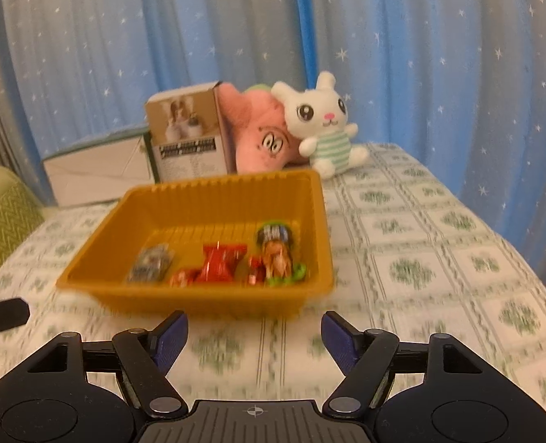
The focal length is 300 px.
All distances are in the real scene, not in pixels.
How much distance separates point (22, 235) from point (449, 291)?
1363 millimetres

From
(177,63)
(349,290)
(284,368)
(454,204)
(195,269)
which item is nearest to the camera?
(284,368)

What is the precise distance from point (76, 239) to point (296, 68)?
58.4cm

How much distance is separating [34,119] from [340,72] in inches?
48.43

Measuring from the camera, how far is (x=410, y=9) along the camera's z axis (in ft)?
1.822

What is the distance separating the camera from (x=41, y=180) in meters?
1.151

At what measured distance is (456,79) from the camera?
606 millimetres

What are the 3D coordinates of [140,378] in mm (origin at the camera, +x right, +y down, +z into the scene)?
(-32, 38, 62)

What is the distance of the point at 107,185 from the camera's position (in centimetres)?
55.8

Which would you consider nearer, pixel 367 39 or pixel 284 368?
pixel 284 368

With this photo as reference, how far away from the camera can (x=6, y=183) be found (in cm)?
97.9

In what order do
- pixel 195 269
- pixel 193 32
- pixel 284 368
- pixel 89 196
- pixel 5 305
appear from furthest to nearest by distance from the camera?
pixel 193 32
pixel 89 196
pixel 195 269
pixel 284 368
pixel 5 305

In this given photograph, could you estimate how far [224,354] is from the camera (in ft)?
0.819

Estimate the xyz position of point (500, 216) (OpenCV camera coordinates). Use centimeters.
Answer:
(64.6, -2.8, 69.2)

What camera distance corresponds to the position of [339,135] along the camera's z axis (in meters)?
0.510

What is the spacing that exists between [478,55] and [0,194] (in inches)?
68.16

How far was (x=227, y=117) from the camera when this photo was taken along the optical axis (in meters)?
0.535

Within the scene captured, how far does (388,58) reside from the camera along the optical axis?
2.001 ft

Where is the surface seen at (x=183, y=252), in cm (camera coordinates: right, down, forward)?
(-11.4, 4.0, 38.2)

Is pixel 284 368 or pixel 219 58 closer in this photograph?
pixel 284 368

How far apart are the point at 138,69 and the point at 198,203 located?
2.127 ft

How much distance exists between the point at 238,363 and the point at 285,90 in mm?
443

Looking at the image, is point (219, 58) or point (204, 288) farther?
point (219, 58)
